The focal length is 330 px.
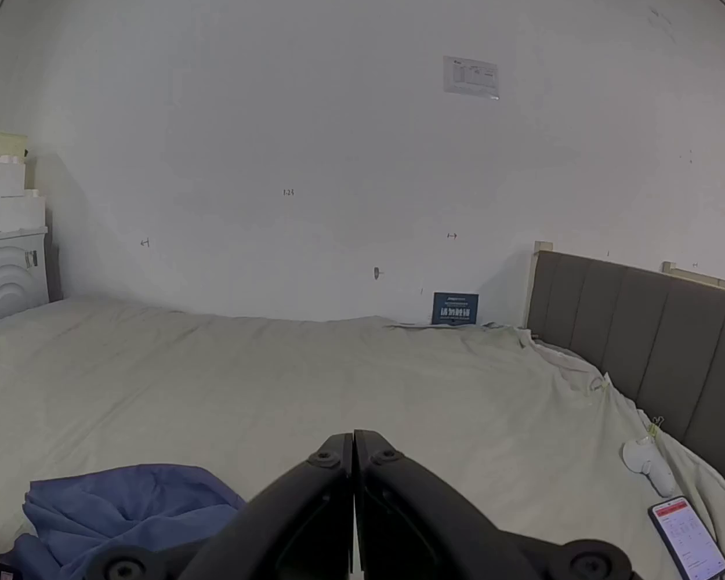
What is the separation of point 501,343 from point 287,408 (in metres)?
0.661

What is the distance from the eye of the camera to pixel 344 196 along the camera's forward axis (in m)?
1.161

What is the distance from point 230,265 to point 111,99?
3.409ft

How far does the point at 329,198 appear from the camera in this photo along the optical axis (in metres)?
1.162

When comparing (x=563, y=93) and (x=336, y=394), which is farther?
(x=563, y=93)

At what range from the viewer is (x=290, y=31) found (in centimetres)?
102.9

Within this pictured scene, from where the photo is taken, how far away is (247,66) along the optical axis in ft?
3.480

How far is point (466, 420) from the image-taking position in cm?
55.3

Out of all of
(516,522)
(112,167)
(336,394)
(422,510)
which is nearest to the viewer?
(422,510)

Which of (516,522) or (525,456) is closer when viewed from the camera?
(516,522)

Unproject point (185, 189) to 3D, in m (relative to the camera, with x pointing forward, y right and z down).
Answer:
(1.158, -0.704, -0.401)

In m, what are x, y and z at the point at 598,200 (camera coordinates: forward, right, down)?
(1.133, 1.000, -0.378)

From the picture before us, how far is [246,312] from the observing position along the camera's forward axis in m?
1.242

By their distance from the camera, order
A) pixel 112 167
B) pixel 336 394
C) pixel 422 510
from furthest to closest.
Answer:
1. pixel 112 167
2. pixel 336 394
3. pixel 422 510

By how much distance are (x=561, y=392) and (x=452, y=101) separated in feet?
3.438

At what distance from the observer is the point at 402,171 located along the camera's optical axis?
1.142m

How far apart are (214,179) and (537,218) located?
4.151ft

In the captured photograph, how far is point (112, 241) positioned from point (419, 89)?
1444 mm

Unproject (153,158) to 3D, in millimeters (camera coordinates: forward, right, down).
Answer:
(1131, -870, -552)

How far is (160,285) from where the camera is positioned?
122.9 centimetres

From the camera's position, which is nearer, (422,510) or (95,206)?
(422,510)

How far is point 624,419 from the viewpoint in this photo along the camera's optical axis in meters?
0.477

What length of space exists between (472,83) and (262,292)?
3.779 feet
